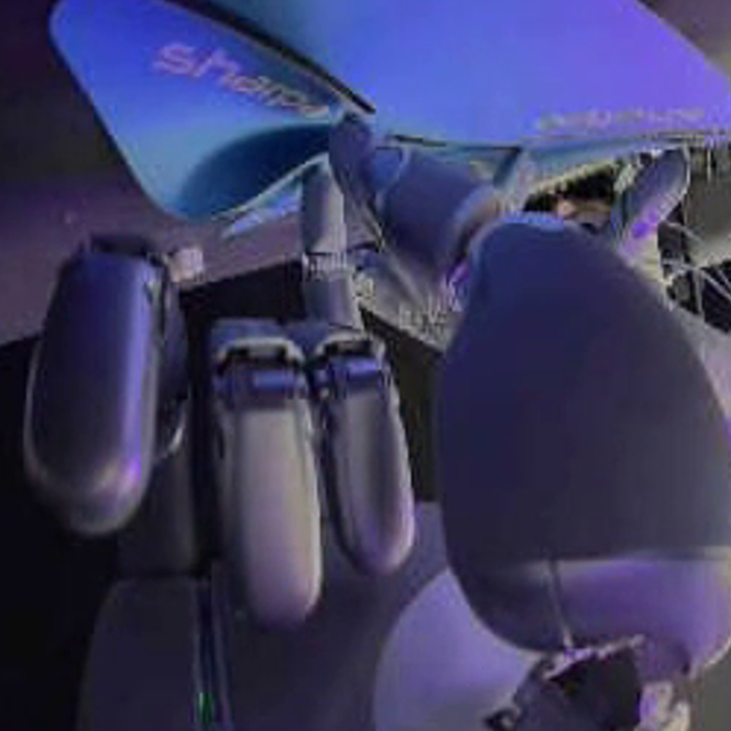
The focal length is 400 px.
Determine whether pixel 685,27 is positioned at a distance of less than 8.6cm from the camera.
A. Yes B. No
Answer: B. No
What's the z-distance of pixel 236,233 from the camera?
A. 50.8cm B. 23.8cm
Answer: B. 23.8cm
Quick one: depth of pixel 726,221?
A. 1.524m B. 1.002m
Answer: B. 1.002m
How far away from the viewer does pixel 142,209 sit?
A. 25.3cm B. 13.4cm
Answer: B. 13.4cm
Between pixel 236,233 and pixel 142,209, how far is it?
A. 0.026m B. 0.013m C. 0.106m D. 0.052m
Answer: C. 0.106m
